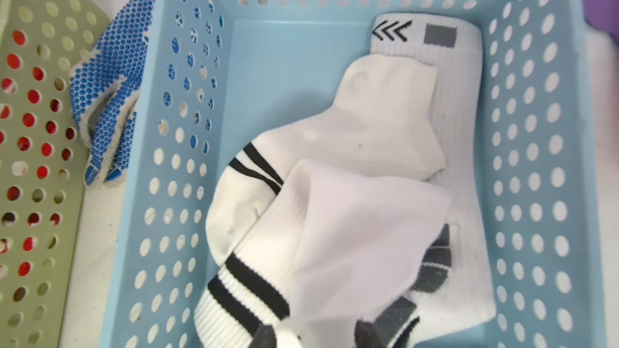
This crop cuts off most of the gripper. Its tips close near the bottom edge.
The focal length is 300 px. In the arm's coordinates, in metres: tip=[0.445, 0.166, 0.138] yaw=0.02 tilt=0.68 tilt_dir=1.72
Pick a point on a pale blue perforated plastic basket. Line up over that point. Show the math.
Pale blue perforated plastic basket: at (179, 186)
Spot straight below the gripper: (324, 310)
Gap right in the picture: about -0.089 m
Gap up in the picture: about 0.058 m
Picture right, in the arm's axes = (cos(yaw), sin(yaw)) = (cos(0.02), sin(0.02)) = (1.000, 0.020)
Picture up, in the arm's axes = (-sin(yaw), cos(yaw)) = (-0.020, 1.000)
Move = gap right * picture right + gap up * picture up = -0.089 * (1.000, 0.020) + 0.058 * (-0.020, 1.000) = (-0.090, 0.056) m
Target = tip + move = (0.445, 0.166) + (-0.090, 0.056) = (0.355, 0.222) m
Distance to move = sqrt((-0.090)^2 + 0.056^2) = 0.106 m
Lined up to begin with (within 0.02 m)? 0.106 >= 0.02, so no
